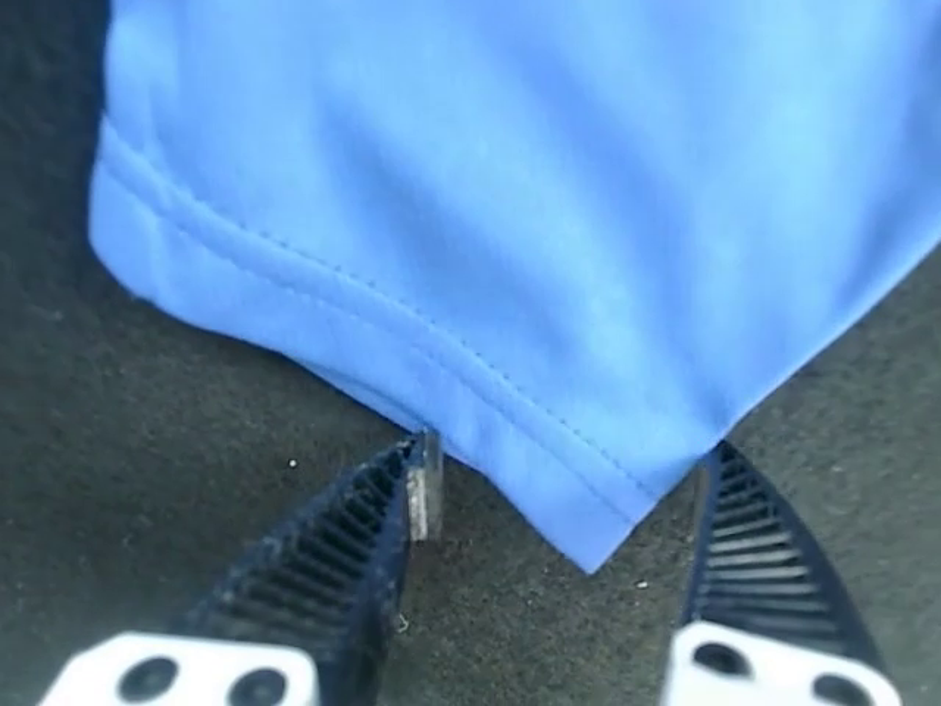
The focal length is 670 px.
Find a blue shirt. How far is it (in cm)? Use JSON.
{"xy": [516, 193], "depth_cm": 11.0}
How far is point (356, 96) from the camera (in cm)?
10.6
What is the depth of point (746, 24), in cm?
10.1
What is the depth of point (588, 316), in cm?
11.5
